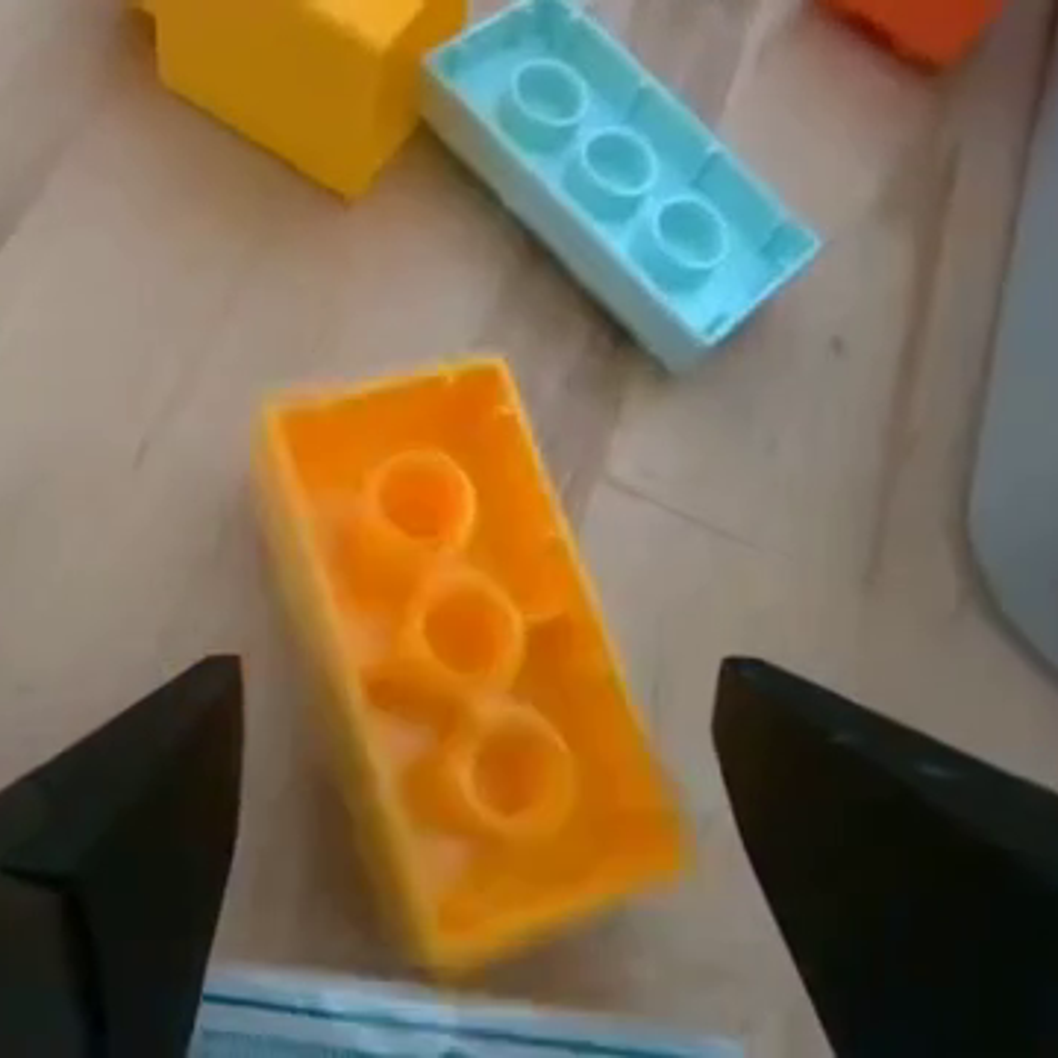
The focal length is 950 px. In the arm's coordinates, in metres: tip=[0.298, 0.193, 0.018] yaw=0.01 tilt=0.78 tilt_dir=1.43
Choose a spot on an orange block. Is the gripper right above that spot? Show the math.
Orange block: at (462, 692)
Going straight down, the gripper lands at: (488, 695)
Offset right in the picture ≈ -0.004 m
Offset up in the picture ≈ -0.001 m
Picture right, in the arm's axes = (cos(yaw), sin(yaw)) = (cos(0.01), sin(0.01)) = (1.000, 0.010)
Picture up, in the arm's axes = (-sin(yaw), cos(yaw)) = (-0.010, 1.000)
Move = offset right * picture right + offset up * picture up = -0.004 * (1.000, 0.010) + (-0.001) * (-0.010, 1.000) = (-0.004, -0.001) m
New position = tip + move = (0.298, 0.193) + (-0.004, -0.001) = (0.294, 0.192) m
Distance to move = sqrt((-0.004)^2 + (-0.001)^2) = 0.004 m
Lined up (within 0.02 m)? 0.004 < 0.02, so yes
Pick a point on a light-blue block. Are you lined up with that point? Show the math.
Light-blue block: at (618, 171)
Going straight down, the gripper lands at: (488, 695)
Offset right in the picture ≈ 0.024 m
Offset up in the picture ≈ 0.085 m
Picture right, in the arm's axes = (cos(yaw), sin(yaw)) = (cos(0.01), sin(0.01)) = (1.000, 0.010)
Picture up, in the arm's axes = (-sin(yaw), cos(yaw)) = (-0.010, 1.000)
Move = offset right * picture right + offset up * picture up = 0.024 * (1.000, 0.010) + 0.085 * (-0.010, 1.000) = (0.023, 0.085) m
New position = tip + move = (0.298, 0.193) + (0.023, 0.085) = (0.321, 0.278) m
Distance to move = sqrt(0.023^2 + 0.085^2) = 0.088 m
Lined up (within 0.02 m)? 0.088 >= 0.02, so no
